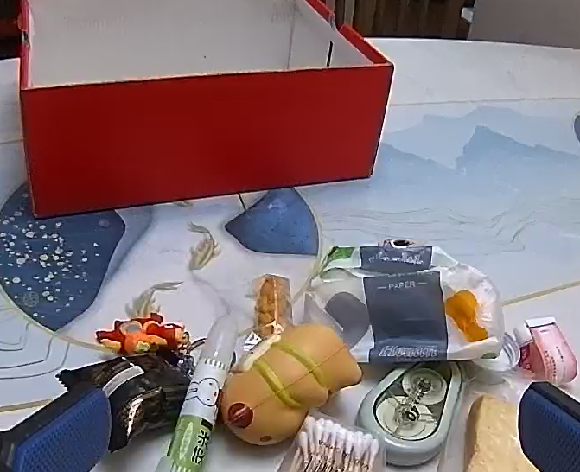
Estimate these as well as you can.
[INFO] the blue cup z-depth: not visible
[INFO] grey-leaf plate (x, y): not in view
[INFO] empty red box (x, y): (198, 129)
[INFO] pixel of the white-green tube: (188, 440)
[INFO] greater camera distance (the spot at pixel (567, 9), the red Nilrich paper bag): no red Nilrich paper bag in view
[INFO] sensor-to-spot at pixel (115, 338) distance: 37.4 centimeters
[INFO] the green tape dispenser z distance from camera: 34.6 centimeters
